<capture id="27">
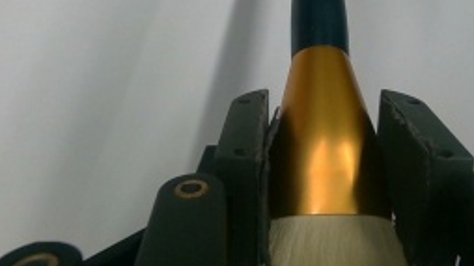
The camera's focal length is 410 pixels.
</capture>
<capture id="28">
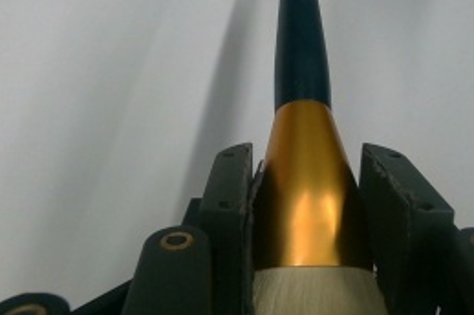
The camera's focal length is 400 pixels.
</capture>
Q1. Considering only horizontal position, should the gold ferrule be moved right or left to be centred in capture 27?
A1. left

